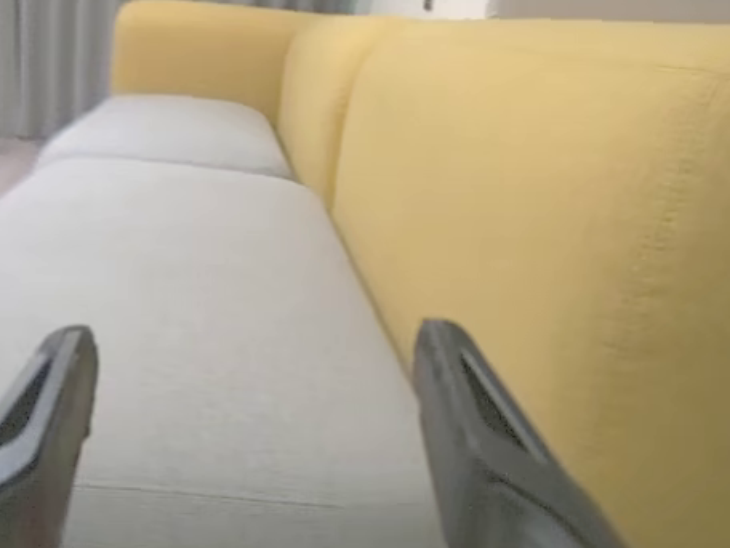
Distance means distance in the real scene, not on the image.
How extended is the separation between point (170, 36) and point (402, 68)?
1627 mm

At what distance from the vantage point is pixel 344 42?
64.80 inches

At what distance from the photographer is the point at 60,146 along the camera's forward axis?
1.661 metres

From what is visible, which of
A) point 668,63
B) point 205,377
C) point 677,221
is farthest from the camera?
point 205,377

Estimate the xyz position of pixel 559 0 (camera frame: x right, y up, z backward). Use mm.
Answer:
(325, 464, -1408)

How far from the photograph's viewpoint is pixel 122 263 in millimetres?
841

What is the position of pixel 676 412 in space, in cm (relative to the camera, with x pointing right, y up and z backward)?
(18.9, -8.6, -51.7)

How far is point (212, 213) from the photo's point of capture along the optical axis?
1134mm

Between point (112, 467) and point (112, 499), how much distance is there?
0.022 m

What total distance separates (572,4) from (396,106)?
429 mm

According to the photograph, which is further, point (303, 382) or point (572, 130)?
point (303, 382)

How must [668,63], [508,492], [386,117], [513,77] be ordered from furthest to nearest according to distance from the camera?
[386,117] > [513,77] > [668,63] > [508,492]

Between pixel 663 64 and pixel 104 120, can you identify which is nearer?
pixel 663 64

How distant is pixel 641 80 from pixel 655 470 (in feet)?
0.829

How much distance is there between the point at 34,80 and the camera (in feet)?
10.641

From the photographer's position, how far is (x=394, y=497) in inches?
22.93

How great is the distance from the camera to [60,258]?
823mm

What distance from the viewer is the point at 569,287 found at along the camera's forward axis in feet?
1.795

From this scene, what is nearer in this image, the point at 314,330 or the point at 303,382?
the point at 303,382

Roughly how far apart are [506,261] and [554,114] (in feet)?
0.383

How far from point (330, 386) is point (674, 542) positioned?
0.277 metres

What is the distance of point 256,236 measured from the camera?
3.473 feet

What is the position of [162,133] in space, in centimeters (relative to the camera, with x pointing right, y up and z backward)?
(-47.6, 33.1, -181.7)
